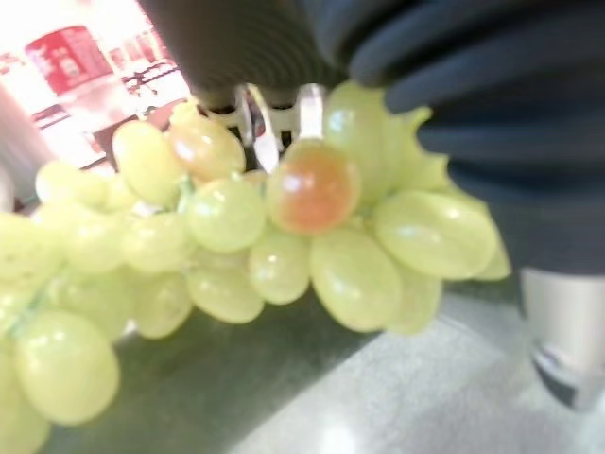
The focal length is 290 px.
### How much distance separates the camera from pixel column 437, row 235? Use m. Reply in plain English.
Seen from the camera, pixel column 437, row 235 lies at a depth of 0.081 meters.

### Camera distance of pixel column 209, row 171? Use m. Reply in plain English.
In this image, the depth of pixel column 209, row 171 is roughly 0.106 meters.

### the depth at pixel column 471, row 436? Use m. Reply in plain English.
From the look of it, pixel column 471, row 436 is 0.090 meters from the camera.

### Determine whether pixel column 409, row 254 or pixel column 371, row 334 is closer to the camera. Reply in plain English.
Comparing pixel column 409, row 254 with pixel column 371, row 334, the nearer to the camera is pixel column 409, row 254.

